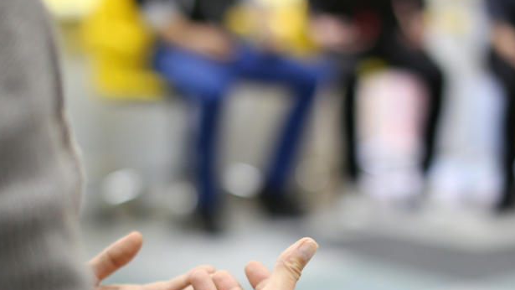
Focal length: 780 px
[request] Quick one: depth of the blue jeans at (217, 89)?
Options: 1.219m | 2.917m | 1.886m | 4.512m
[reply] 2.917m
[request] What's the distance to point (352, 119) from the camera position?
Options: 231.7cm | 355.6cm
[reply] 355.6cm
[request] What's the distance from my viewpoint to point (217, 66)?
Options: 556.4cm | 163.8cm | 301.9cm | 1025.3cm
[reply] 301.9cm
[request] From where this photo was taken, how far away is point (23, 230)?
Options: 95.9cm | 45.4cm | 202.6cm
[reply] 95.9cm
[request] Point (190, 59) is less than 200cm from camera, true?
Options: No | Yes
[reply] No
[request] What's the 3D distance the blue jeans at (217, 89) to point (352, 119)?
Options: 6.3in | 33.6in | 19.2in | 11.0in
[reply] 33.6in
